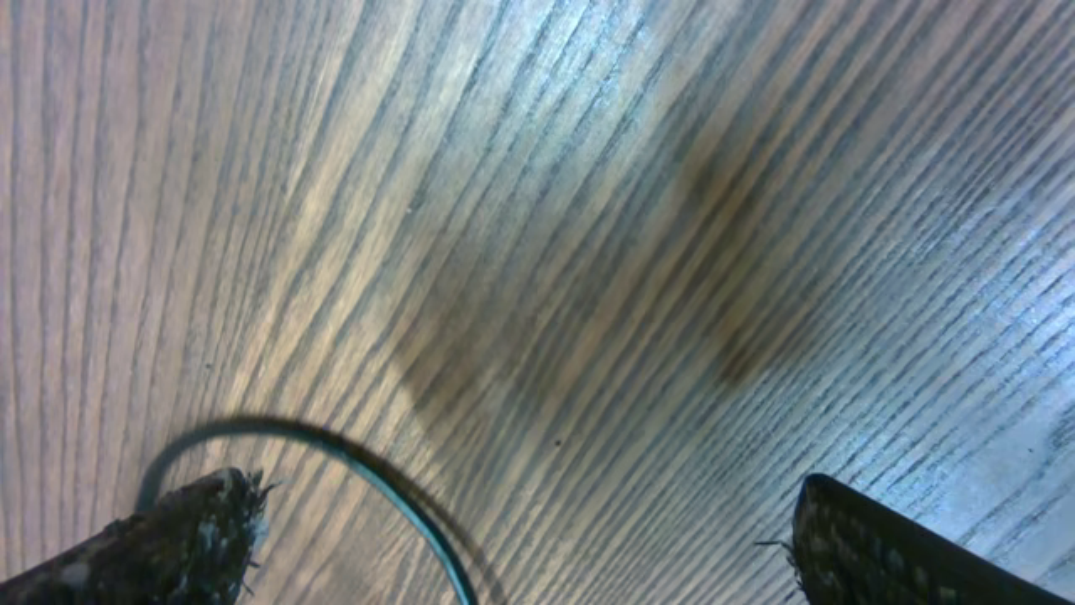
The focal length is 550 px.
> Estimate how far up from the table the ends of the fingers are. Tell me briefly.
I'd estimate 41 mm.
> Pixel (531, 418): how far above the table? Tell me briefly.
It's 0 mm up.
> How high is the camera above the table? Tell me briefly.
It's 116 mm up.
